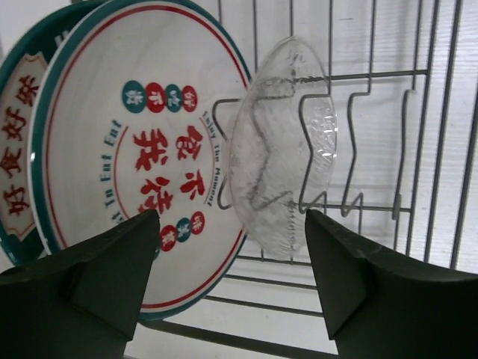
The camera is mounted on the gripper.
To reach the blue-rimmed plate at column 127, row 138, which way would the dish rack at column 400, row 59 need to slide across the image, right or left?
Left
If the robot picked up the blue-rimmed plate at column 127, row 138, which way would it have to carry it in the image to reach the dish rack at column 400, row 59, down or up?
Up
